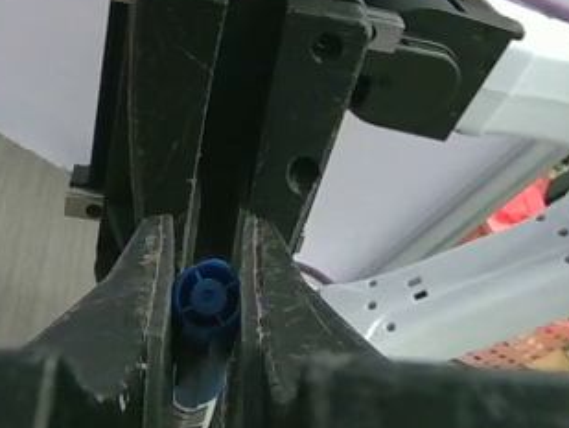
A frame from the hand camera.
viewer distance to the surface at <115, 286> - 104 mm.
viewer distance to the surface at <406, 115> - 294 mm.
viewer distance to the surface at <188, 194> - 181 mm.
